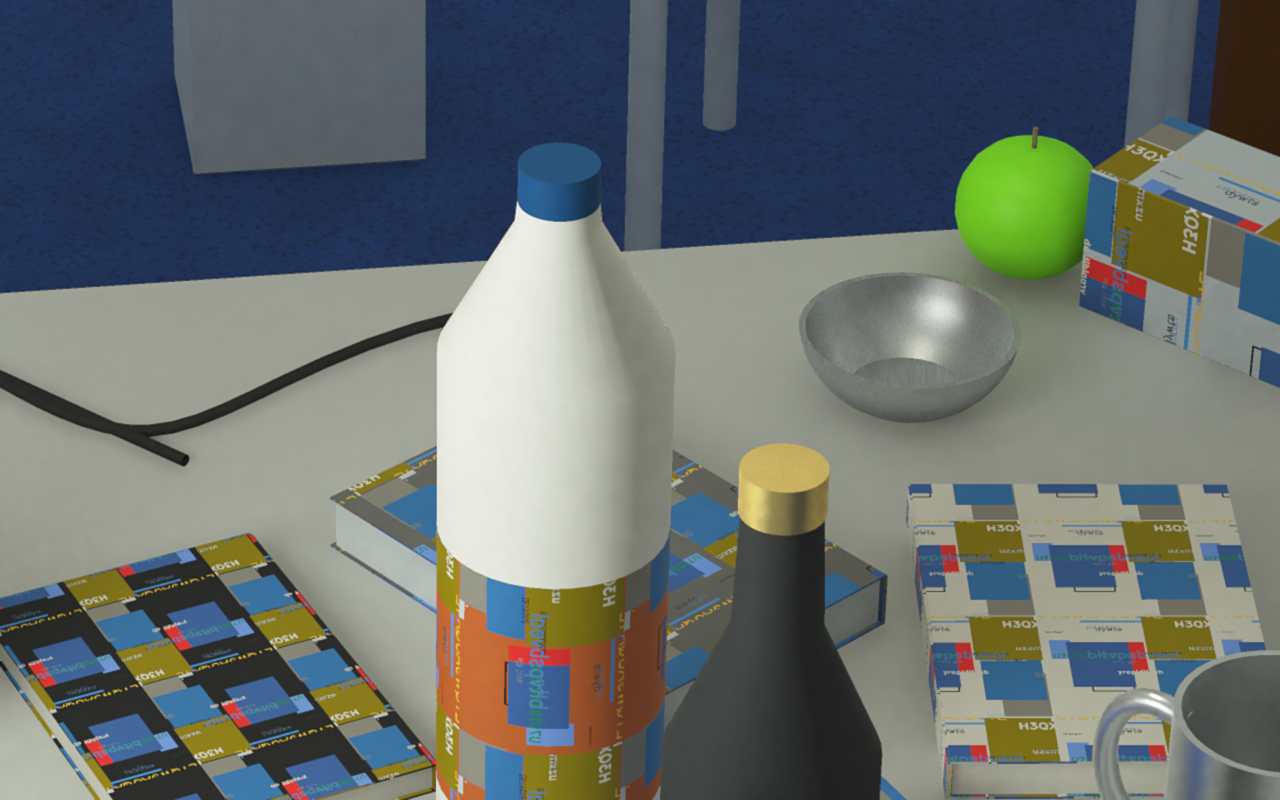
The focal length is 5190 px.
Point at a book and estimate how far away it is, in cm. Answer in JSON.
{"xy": [1068, 623], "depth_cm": 214.6}
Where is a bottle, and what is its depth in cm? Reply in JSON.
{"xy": [553, 509], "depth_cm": 189.9}
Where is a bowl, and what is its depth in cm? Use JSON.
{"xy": [909, 344], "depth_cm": 235.0}
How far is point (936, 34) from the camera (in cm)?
454.3
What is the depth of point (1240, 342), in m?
2.34
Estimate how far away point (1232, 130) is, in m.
4.32
